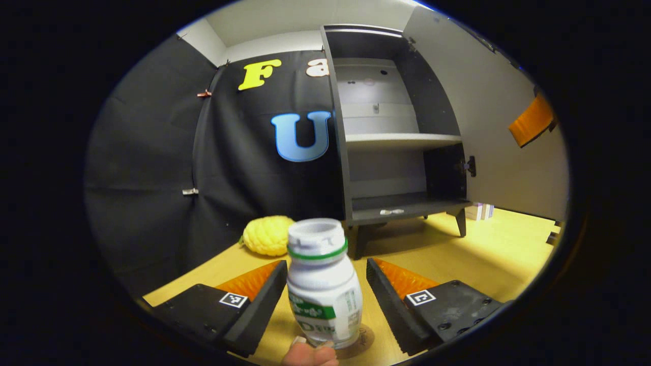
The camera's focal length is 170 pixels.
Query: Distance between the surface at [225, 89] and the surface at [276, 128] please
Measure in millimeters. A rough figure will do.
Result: Approximately 574 mm.
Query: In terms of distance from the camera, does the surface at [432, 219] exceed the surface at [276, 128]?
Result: Nope.
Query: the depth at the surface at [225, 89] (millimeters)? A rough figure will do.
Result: Looks like 765 mm.
